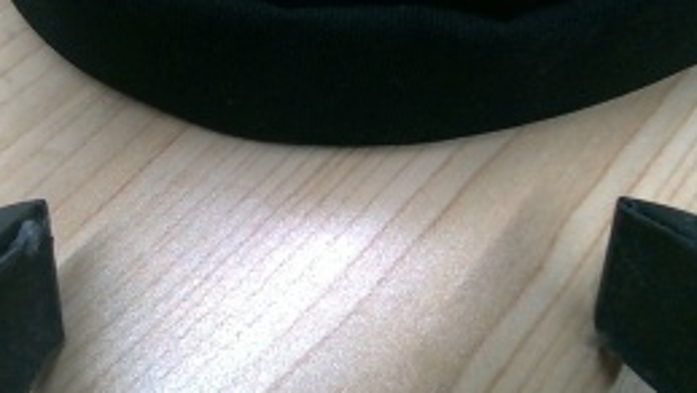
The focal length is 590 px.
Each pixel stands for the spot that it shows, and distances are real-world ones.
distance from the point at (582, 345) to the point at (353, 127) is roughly 5.3 centimetres
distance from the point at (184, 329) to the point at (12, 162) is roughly 4.8 centimetres
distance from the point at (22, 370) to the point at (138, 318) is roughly 2.4 centimetres
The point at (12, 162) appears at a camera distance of 10.4 centimetres.
